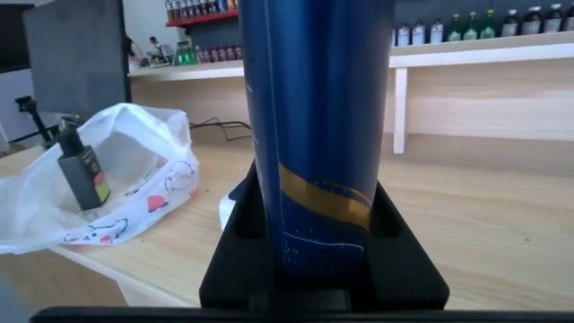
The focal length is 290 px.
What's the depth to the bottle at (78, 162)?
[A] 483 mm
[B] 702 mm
[A] 483 mm
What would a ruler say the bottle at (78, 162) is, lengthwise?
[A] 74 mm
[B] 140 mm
[B] 140 mm
